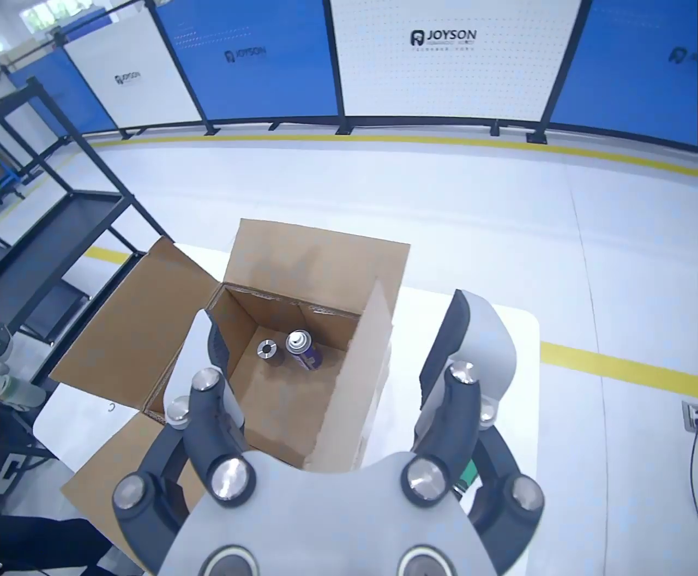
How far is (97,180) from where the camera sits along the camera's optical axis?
244.5cm

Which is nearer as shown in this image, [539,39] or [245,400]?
[245,400]

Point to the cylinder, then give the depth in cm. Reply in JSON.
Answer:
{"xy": [268, 352], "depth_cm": 49.6}

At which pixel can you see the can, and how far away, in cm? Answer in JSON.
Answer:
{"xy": [302, 350], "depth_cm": 43.4}

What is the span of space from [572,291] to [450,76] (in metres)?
1.62

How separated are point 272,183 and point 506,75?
1.77 metres

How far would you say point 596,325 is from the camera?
3.536ft

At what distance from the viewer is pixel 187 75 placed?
2.27 metres

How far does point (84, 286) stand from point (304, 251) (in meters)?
2.10

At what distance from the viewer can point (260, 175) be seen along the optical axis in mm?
2071

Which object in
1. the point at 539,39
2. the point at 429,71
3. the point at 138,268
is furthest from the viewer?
the point at 429,71

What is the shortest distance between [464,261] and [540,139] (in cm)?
136.3

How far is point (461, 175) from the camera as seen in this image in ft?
5.65

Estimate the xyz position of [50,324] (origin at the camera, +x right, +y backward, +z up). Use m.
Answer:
(-1.676, -1.427, -0.168)

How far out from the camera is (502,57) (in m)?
1.52

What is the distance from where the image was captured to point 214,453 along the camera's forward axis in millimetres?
66

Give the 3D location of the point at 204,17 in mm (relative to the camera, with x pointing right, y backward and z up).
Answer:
(-1067, -1829, 2165)

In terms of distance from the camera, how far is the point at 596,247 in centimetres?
128.7

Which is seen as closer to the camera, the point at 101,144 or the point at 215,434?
the point at 215,434
